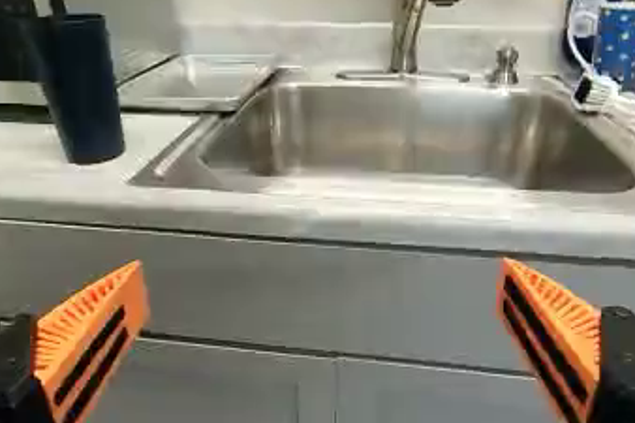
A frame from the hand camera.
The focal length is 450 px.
- Imagine walking toward the camera from a point far beyond both objects along its line of sight. Which would you reach first, the blue patterned cup at <628, 23> or the dark cup at <68, 46>?
= the blue patterned cup
- A guess about which side of the dark cup at <68, 46> the blue patterned cup at <628, 23> is on turned out incorrect. Which side was guessed, left or right?
= left
- Cutting a taut straight cable from the camera to each object, which object, the dark cup at <68, 46> or the blue patterned cup at <628, 23>, gets the longer cable?
= the blue patterned cup
- Moving sideways at a steady speed, the dark cup at <68, 46> would exit the picture slowest by heading which way, right or left?
= right
